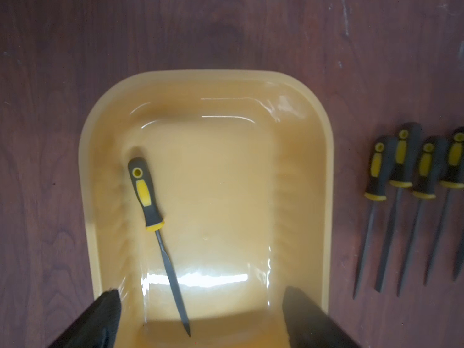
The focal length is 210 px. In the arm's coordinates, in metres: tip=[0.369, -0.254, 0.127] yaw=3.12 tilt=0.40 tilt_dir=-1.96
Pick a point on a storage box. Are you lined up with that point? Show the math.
Storage box: pixel (327, 185)
Spot straight below the gripper: (186, 219)
Error right in the picture ≈ 0.093 m
Error up in the picture ≈ 0.039 m
Picture right, in the arm's axes = (cos(yaw), sin(yaw)) = (cos(3.12), sin(3.12)) = (-1.000, 0.022)
Picture up, in the arm's axes = (-sin(yaw), cos(yaw)) = (-0.022, -1.000)
Move = error right · picture right + error up · picture up = 0.093 · (-1.000, 0.022) + 0.039 · (-0.022, -1.000) = (-0.094, -0.037) m
Goal = tip + move = (0.369, -0.254) + (-0.094, -0.037) = (0.275, -0.291) m
Length of the move = √((-0.094)² + (-0.037)²) = 0.101 m
Lined up (within 0.02 m)? 0.101 ≥ 0.02, so no
